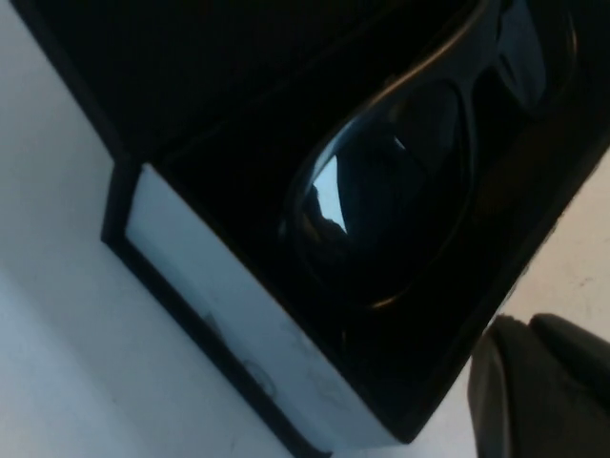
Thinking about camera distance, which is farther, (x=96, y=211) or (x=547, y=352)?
(x=96, y=211)

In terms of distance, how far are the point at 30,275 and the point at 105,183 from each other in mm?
32

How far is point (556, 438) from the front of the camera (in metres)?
0.07

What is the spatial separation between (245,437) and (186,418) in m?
0.02

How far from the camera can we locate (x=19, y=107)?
0.528ft

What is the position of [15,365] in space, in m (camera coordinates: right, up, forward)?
(-0.068, -0.031, 0.139)

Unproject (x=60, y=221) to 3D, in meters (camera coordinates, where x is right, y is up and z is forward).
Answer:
(-0.064, 0.004, 0.154)

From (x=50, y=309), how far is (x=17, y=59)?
7.4cm

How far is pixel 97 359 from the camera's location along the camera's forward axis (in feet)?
0.48

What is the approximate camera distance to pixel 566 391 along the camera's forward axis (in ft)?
0.27

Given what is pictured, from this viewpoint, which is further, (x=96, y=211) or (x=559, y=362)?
(x=96, y=211)

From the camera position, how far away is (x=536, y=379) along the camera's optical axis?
86mm

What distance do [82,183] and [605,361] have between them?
0.13 metres

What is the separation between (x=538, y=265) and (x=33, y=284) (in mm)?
134

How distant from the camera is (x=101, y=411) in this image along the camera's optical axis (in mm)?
141

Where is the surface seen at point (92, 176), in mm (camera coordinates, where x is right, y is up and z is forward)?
(-58, 17, 162)

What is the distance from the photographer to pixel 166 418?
145 millimetres

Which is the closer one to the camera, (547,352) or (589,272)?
(547,352)

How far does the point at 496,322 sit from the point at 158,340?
8.7 cm

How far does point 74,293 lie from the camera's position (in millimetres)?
149

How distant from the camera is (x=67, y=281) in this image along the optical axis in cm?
15.0
